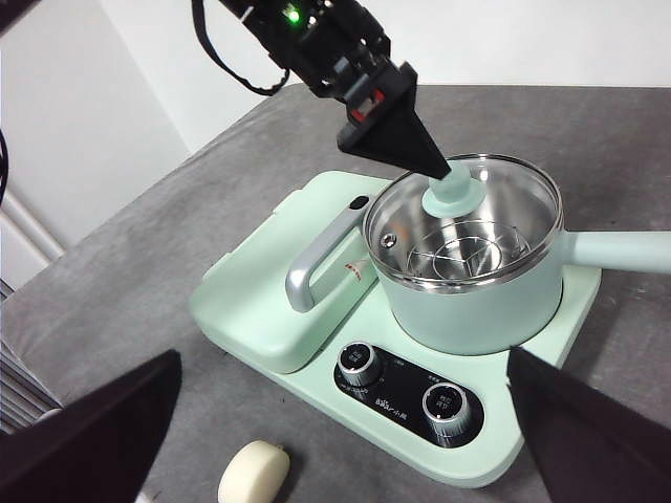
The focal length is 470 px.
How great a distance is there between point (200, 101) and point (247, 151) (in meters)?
0.600

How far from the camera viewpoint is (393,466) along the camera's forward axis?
0.397 metres

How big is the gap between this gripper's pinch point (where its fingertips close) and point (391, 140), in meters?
0.232

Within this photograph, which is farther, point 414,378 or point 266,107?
point 266,107

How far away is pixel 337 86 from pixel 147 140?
1421 mm

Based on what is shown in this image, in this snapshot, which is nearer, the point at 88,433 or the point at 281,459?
the point at 88,433

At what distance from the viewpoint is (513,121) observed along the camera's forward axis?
711mm

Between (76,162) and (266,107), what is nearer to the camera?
(266,107)

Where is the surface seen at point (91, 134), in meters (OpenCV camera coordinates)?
(-0.757, -0.347, 1.427)

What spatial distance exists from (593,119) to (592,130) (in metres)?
0.025

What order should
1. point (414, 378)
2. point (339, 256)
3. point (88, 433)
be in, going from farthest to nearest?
point (339, 256), point (414, 378), point (88, 433)

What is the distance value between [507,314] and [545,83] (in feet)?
1.799

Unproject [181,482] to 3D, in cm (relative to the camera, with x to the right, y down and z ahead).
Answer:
(-15.3, 22.1, 45.0)

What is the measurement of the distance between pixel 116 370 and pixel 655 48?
32.07 inches

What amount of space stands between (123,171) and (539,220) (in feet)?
4.822

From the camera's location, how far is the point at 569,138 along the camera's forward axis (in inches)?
25.02

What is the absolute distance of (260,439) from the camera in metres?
0.456

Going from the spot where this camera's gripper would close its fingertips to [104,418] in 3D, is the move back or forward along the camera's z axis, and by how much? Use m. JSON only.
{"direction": "back", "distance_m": 0.034}

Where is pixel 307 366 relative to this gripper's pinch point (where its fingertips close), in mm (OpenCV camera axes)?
(-34, 76, 307)

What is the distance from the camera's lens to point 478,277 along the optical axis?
1.083ft

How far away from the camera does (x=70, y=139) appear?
139.0 cm

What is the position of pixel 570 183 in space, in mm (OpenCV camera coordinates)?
(273, -80, 572)

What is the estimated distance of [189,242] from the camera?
0.752 m

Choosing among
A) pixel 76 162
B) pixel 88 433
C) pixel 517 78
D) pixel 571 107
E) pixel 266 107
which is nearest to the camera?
pixel 88 433

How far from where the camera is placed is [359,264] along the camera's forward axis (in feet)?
1.521

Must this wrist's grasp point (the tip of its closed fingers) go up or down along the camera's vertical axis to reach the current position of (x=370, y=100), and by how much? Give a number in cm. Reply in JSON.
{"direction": "up", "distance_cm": 12.8}

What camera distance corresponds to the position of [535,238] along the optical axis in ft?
1.153
